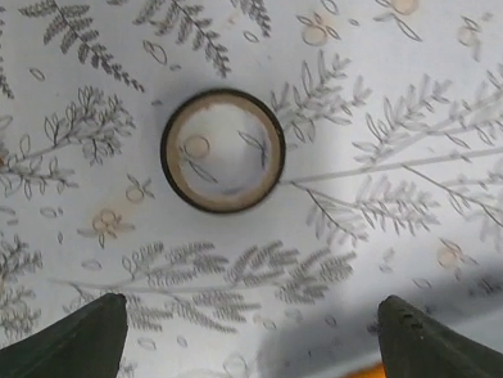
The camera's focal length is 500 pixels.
[request] Under 10 cm from my fingertips to the tape roll @ x=223, y=140?
[reply] Yes.
[request] Is the floral table cover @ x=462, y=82 inside 5 cm of the manipulator's finger tips?
[reply] No.
